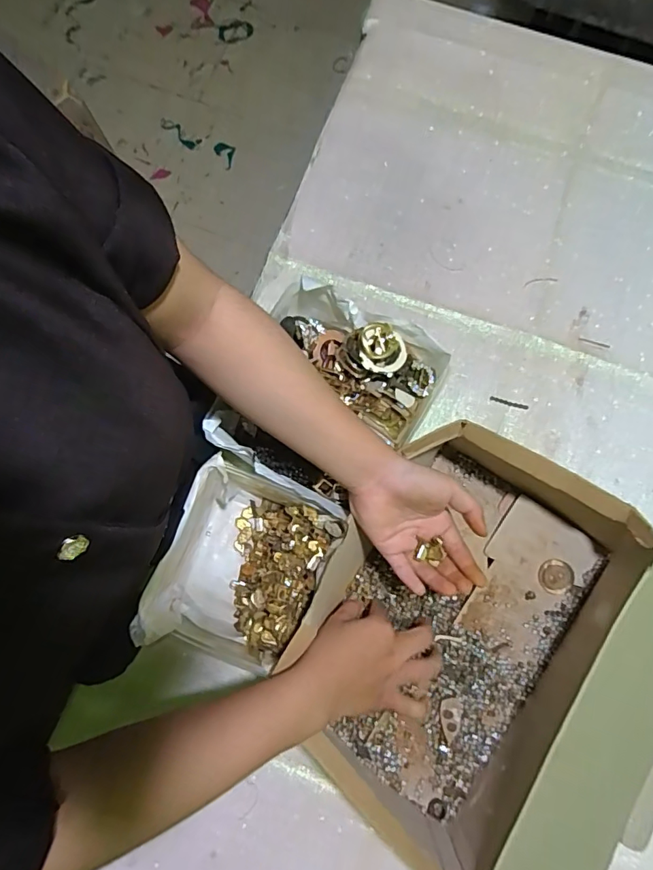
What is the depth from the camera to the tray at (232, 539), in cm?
48.8
